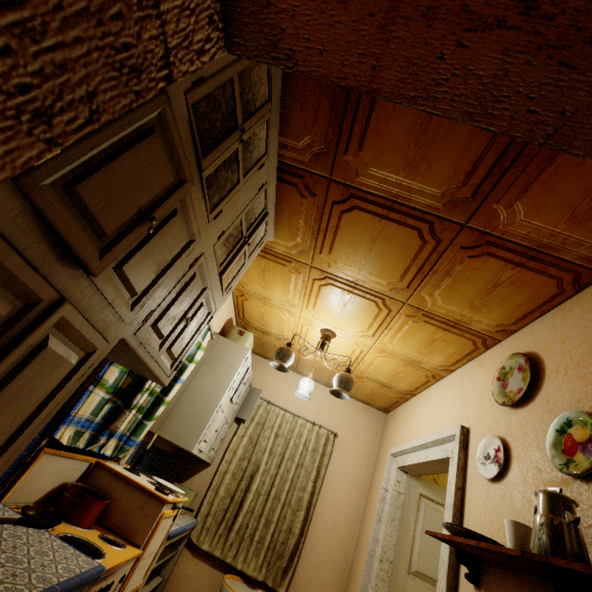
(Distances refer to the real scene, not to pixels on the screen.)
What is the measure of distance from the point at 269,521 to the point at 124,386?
2639 millimetres

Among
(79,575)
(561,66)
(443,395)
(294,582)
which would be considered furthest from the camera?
(294,582)

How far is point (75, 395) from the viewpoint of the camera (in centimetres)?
168

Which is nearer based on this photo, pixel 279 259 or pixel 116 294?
pixel 116 294

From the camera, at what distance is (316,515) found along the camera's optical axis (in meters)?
3.60

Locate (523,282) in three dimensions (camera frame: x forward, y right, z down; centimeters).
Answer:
(183, 141, -8)

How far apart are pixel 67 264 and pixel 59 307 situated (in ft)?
0.38

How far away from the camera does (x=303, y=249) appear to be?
7.85ft

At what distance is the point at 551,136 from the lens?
2.05 feet

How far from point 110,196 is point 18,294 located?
31cm

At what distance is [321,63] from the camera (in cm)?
69

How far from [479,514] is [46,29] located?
2624 mm

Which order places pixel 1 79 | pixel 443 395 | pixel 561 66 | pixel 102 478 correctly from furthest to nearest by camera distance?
pixel 443 395 > pixel 102 478 > pixel 561 66 > pixel 1 79

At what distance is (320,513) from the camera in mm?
3617

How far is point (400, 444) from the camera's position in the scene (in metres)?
3.40

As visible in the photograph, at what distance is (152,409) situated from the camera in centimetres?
250

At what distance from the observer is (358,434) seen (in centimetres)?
416

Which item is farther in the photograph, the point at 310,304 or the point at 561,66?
the point at 310,304

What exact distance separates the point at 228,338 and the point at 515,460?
109 inches

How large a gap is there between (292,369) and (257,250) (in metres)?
2.81

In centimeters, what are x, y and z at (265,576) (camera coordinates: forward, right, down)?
(320, -32, 303)

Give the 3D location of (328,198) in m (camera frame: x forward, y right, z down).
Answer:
(1.93, 0.21, -0.64)

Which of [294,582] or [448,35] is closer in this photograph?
[448,35]
